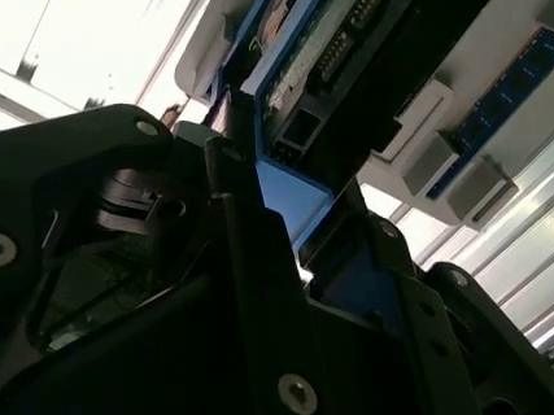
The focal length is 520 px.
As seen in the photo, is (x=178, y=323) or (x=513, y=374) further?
(x=513, y=374)

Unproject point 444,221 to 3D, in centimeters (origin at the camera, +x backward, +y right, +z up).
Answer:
(-33.9, 10.7, -0.8)

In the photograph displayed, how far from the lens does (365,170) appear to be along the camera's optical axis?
12.13 inches

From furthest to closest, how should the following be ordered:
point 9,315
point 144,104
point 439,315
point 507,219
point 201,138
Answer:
point 507,219
point 144,104
point 201,138
point 439,315
point 9,315

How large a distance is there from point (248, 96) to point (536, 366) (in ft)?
0.330

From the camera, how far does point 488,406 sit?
10.3 centimetres

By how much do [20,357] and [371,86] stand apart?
0.299ft

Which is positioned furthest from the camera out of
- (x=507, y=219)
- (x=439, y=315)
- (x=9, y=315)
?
(x=507, y=219)

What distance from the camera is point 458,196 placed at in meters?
0.319

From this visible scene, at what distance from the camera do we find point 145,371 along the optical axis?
6.9cm

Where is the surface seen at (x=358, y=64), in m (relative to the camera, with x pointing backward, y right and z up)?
(-0.120, 0.019, 0.034)

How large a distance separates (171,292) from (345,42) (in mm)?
72

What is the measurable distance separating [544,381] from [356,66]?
76 millimetres

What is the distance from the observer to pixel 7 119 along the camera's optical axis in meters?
0.283

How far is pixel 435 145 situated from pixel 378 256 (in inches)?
7.81

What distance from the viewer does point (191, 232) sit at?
0.374 ft

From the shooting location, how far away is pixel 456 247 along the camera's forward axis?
0.365 metres

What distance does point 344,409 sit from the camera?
78mm

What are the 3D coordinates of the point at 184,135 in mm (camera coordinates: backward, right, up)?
(-122, -22, 17)

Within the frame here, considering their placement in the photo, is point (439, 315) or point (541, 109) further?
point (541, 109)

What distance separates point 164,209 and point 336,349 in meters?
0.047

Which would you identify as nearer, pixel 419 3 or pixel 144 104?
pixel 419 3

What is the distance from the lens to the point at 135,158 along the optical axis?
102 millimetres
